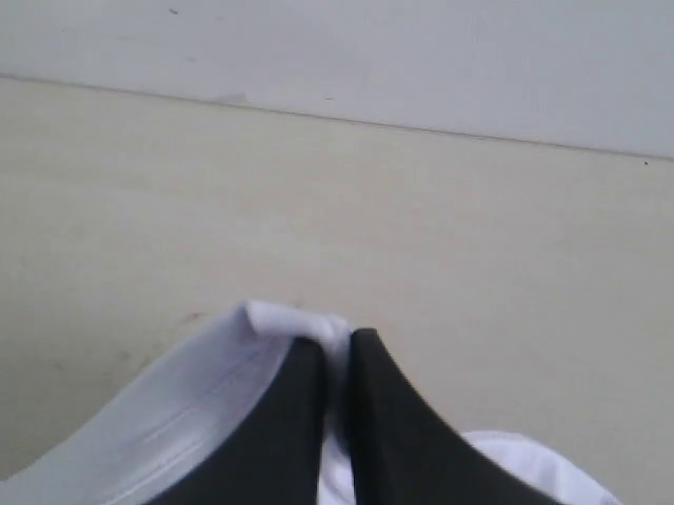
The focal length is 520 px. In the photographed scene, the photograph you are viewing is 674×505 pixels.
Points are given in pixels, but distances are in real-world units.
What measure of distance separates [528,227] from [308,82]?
0.131m

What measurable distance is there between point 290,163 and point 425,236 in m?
0.081

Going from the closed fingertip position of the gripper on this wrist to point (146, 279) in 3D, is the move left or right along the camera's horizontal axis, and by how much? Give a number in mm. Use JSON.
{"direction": "left", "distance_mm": 92}

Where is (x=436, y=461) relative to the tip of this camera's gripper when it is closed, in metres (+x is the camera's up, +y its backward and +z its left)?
(0.003, 0.051, -0.012)

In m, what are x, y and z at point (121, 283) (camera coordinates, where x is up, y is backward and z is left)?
(-0.026, -0.248, 0.102)

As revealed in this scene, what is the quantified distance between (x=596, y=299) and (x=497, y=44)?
121mm

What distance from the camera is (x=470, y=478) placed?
0.064 metres

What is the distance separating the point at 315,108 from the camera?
0.282m

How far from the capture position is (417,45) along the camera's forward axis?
0.228m

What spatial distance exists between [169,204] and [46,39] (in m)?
0.106

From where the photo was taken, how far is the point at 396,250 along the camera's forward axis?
0.248 metres

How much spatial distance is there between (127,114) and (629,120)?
0.849 feet

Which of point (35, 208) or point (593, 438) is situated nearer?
point (593, 438)

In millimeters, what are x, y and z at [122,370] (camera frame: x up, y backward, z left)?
(-63, -230, 94)

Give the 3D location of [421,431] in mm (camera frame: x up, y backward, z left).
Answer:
(-30, -77, -13)

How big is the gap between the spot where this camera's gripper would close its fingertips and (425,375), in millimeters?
114

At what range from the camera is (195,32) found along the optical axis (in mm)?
246

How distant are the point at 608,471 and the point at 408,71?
189 millimetres

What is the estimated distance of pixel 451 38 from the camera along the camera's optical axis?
22.1cm

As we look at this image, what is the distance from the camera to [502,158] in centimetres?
26.9

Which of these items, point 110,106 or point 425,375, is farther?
point 110,106

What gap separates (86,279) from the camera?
0.250 metres

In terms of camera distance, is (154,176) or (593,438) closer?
(593,438)

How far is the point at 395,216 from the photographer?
0.257 m

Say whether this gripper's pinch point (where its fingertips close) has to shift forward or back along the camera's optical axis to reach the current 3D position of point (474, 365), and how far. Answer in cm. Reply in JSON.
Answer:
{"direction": "forward", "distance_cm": 10.5}
